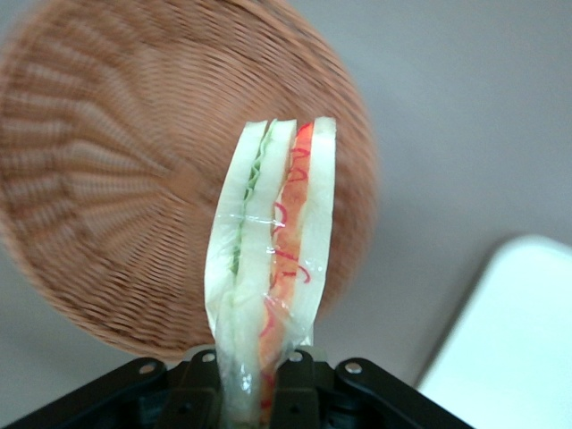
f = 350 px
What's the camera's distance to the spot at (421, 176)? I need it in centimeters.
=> About 29.3 centimeters
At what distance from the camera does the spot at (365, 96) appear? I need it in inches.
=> About 11.0 inches
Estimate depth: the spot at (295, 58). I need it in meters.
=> About 0.232 meters
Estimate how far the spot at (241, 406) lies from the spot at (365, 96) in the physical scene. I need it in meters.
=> About 0.241 meters
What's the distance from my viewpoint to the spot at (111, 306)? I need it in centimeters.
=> About 29.8 centimeters
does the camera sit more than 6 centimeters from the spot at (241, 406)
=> Yep
